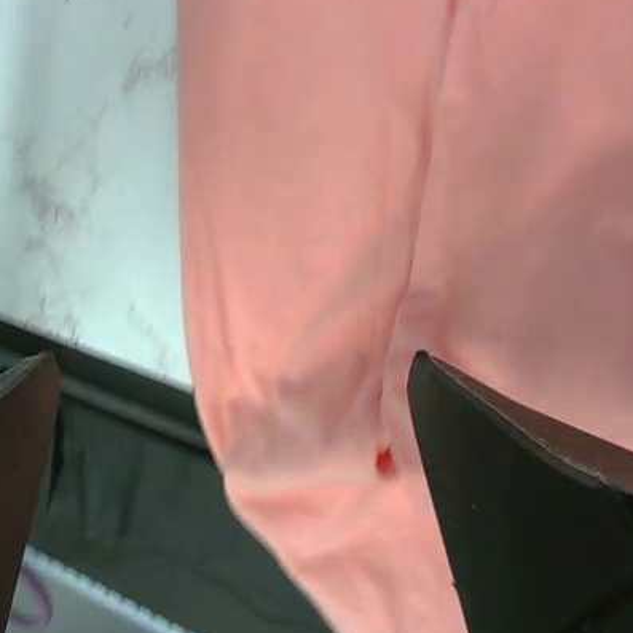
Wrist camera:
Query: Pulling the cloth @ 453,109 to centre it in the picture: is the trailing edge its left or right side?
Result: right
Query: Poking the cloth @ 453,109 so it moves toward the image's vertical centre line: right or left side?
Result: right
